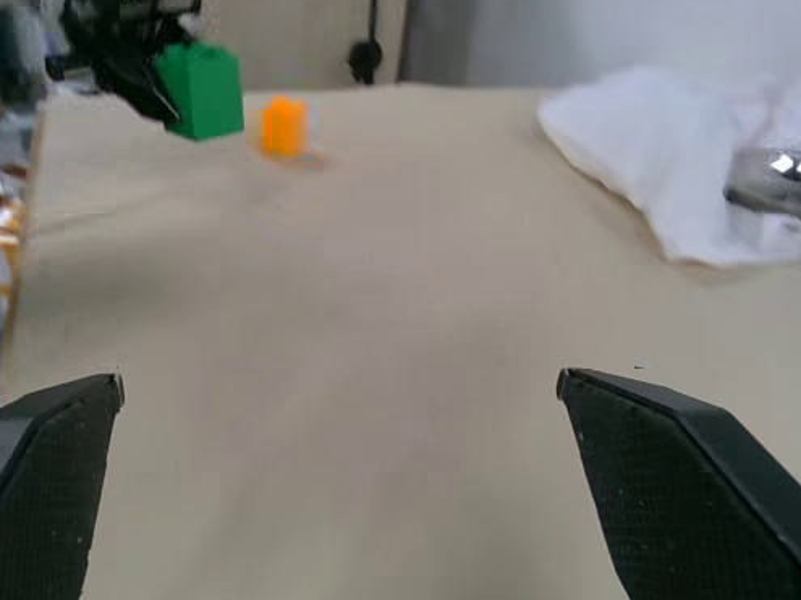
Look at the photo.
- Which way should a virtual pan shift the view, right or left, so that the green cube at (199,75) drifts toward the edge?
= right
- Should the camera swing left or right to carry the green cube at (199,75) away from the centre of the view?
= right
